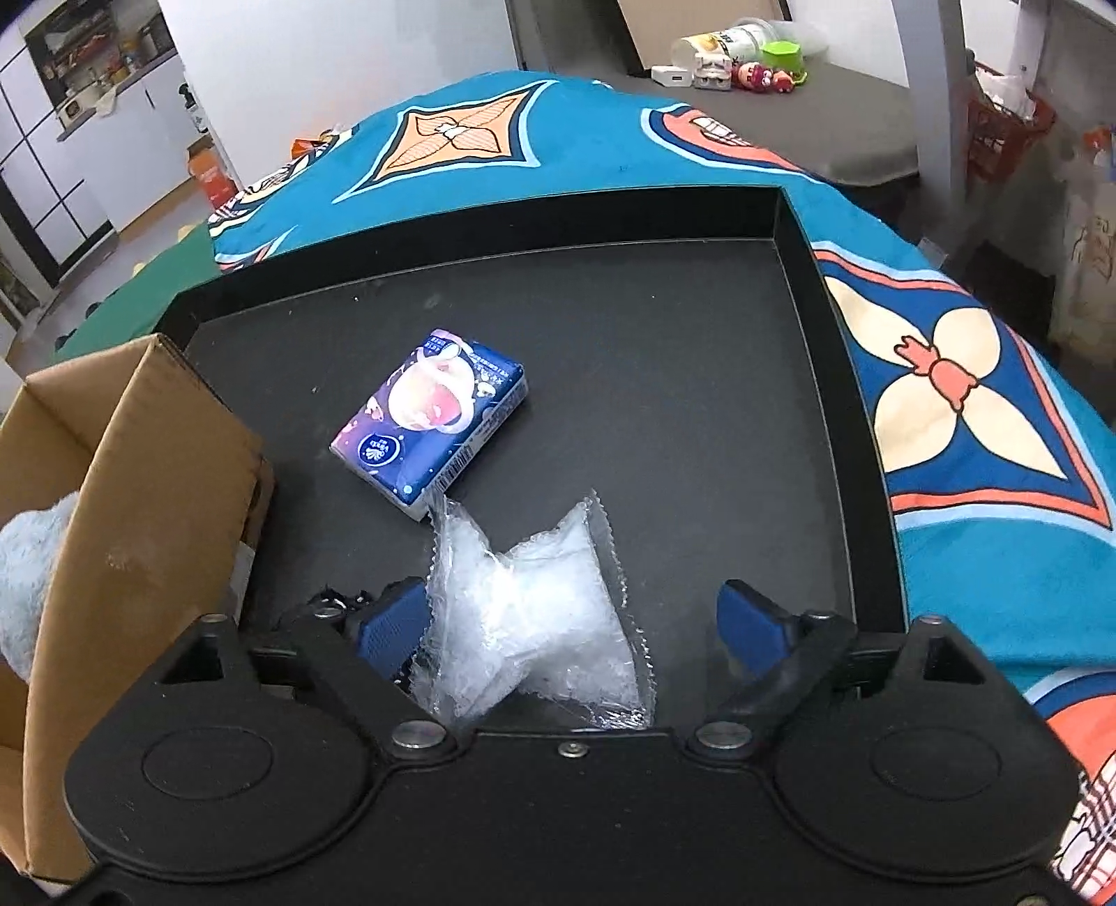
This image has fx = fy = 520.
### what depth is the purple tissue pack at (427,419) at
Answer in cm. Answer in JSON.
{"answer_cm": 19.4}

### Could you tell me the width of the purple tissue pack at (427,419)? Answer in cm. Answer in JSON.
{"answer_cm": 7.1}

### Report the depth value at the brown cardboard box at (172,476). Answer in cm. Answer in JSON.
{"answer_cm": 14.3}

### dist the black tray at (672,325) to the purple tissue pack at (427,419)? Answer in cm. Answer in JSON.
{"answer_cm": 11.5}

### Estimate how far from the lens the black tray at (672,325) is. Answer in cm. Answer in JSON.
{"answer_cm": 22.7}

